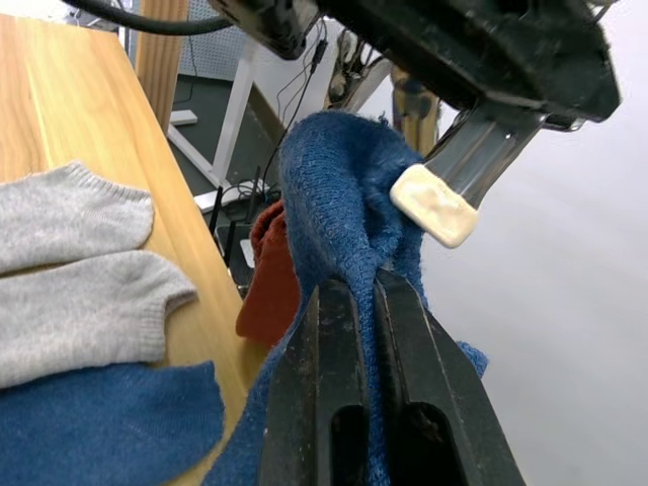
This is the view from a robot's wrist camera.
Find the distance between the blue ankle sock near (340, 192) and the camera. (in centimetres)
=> approximately 10.4 centimetres
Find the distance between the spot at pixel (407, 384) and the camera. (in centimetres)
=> approximately 6.2 centimetres
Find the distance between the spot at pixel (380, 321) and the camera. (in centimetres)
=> approximately 7.7 centimetres
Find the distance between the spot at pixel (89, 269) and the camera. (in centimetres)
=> approximately 24.7 centimetres
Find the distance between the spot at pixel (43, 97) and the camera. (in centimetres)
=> approximately 35.7 centimetres
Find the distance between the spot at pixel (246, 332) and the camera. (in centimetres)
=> approximately 25.1 centimetres
